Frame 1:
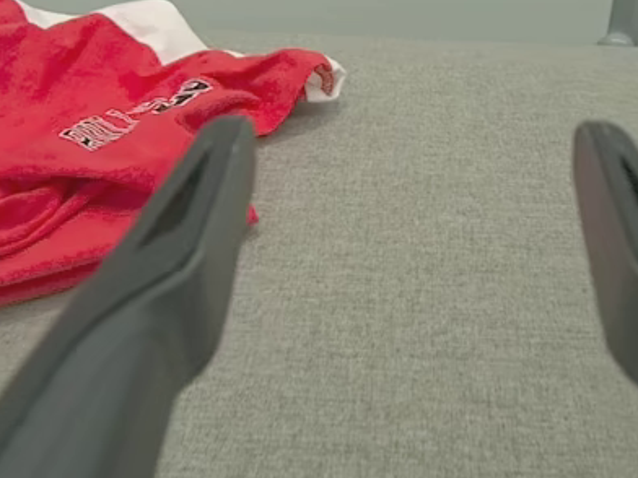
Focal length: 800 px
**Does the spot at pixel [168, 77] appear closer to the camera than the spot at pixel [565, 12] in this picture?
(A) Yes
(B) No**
A

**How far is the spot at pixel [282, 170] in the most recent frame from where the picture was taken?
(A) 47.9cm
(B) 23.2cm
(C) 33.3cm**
C

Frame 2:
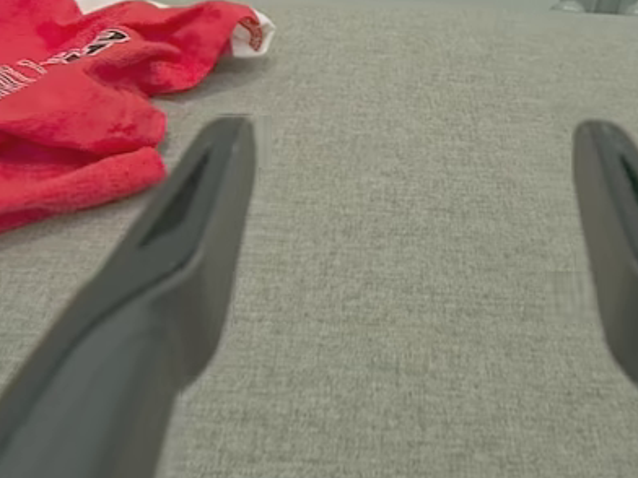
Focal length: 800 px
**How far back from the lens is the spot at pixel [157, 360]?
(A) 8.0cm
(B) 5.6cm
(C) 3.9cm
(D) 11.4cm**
A

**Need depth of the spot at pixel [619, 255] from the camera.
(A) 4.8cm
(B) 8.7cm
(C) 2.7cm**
B

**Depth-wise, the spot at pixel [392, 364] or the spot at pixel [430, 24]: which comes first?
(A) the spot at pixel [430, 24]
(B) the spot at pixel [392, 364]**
B

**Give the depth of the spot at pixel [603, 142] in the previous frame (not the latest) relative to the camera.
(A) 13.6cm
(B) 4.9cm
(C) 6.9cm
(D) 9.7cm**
D

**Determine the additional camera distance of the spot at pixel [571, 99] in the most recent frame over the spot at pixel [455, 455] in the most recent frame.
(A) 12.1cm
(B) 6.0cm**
A

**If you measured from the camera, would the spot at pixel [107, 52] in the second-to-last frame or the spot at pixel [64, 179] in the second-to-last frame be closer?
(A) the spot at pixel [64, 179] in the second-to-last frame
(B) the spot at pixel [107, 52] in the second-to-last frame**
A

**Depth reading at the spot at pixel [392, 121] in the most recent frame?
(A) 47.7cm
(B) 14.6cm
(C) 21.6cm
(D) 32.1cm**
D

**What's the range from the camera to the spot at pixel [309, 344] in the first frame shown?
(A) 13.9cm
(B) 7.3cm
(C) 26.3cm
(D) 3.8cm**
C

